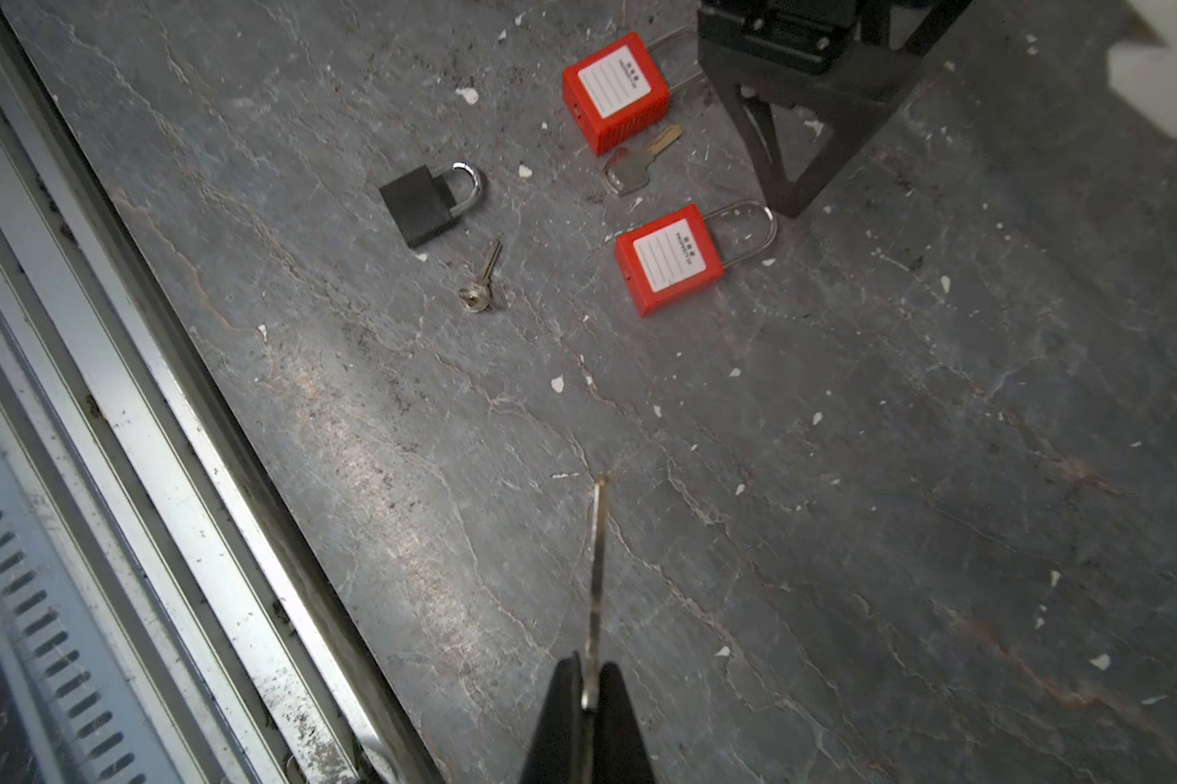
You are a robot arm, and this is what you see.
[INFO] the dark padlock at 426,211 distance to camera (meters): 0.248
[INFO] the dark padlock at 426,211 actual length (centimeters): 5.1
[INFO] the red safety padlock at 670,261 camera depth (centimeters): 24.3
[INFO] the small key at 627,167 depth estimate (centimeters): 26.5
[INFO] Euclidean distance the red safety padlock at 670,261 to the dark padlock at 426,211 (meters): 0.129
